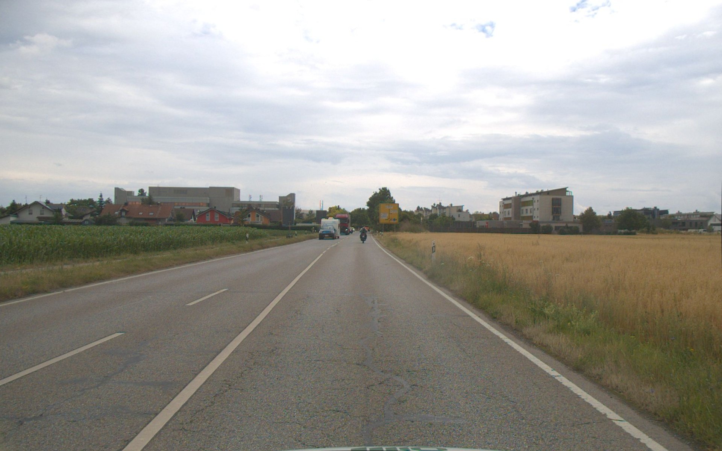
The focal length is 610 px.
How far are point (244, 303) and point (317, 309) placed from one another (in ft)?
5.41

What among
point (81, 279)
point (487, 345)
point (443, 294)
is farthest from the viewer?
point (81, 279)

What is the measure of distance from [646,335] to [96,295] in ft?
36.5

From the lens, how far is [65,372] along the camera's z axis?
250 inches

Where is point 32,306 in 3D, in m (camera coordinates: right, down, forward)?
(-6.53, 1.57, 11.85)

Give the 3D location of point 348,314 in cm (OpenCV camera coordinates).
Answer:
(-33, 157, 1085)

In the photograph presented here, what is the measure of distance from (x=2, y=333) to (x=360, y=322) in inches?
208

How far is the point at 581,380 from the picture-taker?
247 inches

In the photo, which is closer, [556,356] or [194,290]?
[556,356]

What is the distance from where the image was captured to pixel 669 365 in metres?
5.94

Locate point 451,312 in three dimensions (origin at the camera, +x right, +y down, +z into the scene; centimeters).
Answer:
(158, 161, 1132)

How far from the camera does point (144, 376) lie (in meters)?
6.21

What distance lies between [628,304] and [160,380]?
247 inches

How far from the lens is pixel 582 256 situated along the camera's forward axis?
15.3 m

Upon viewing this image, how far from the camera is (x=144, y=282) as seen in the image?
16.8 meters

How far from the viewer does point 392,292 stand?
1456 centimetres

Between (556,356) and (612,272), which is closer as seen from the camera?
(556,356)

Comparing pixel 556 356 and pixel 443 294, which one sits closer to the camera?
pixel 556 356

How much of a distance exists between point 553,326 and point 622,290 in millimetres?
1554

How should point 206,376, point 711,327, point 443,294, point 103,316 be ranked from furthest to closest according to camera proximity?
point 443,294, point 103,316, point 711,327, point 206,376

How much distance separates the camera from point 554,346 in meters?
7.94

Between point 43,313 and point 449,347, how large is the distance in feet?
24.6

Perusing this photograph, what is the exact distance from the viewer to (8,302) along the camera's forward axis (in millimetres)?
12451
